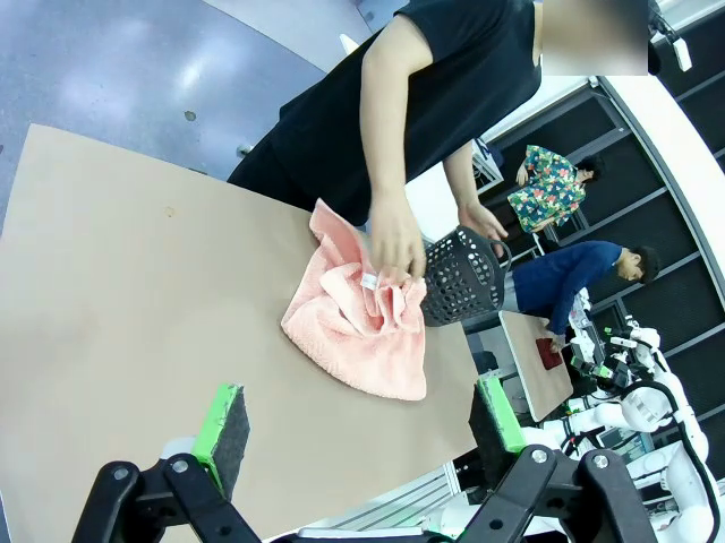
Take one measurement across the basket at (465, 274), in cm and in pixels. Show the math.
Actual size ≈ 22.5 cm
Edges: (463, 319), (470, 229)
Apparent size = √((470 − 463)² + (319 − 229)²) = 90 px
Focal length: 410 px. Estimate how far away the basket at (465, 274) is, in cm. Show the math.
Distance = focal length × actual size ÷ apparent size = 410 × 22.5 ÷ 90 = 102.5 cm
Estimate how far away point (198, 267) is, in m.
0.591
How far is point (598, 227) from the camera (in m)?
3.880
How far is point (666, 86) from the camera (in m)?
3.078
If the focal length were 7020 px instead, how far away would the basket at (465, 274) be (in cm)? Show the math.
Distance = focal length × actual size ÷ apparent size = 7020 × 22.5 ÷ 90 = 1755.0 cm
